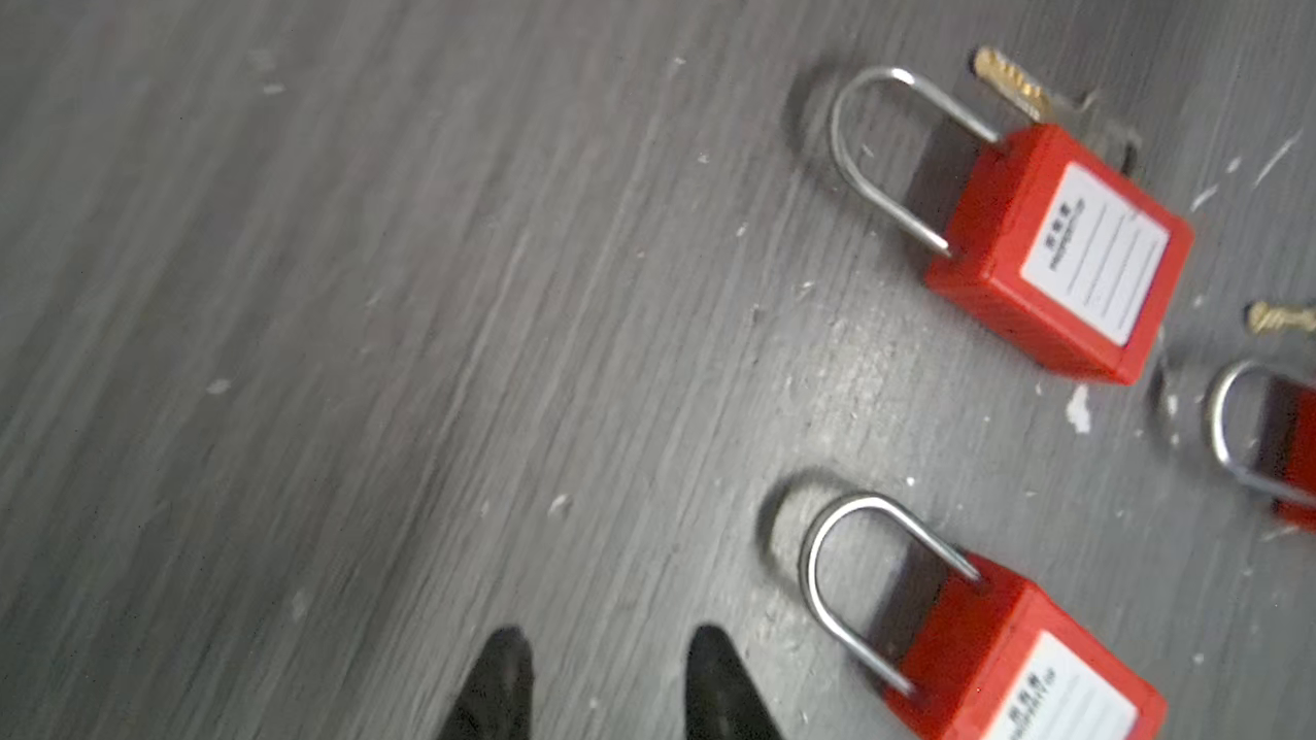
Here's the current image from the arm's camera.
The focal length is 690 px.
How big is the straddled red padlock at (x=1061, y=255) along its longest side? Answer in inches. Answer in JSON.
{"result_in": 3.4}
